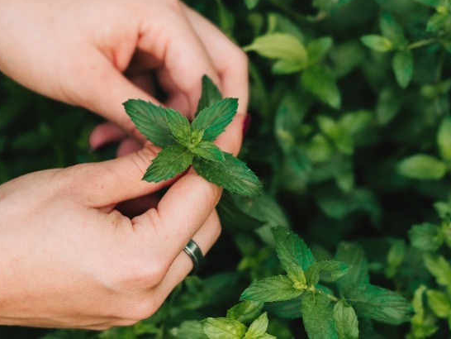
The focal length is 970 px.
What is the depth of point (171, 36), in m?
0.452
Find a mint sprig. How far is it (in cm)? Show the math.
Pixel: (193, 140)
Endpoints: (129, 99), (261, 185)
Span in pixels = √((261 - 129)² + (185 - 99)²) = 158 px
Physical span ≈ 6.6 cm
Depth = focal length · physical span / span in pixels = 970 · 6.6 / 158 = 40.5 cm
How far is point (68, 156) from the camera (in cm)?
54.7
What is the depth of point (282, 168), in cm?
51.6
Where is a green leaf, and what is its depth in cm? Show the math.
Pixel: (230, 175)
Endpoints: (193, 160), (262, 188)
Span in pixels = √((262 - 193)² + (188 - 160)²) = 74 px
Physical span ≈ 3.1 cm
Depth = focal length · physical span / span in pixels = 970 · 3.1 / 74 = 40.6 cm
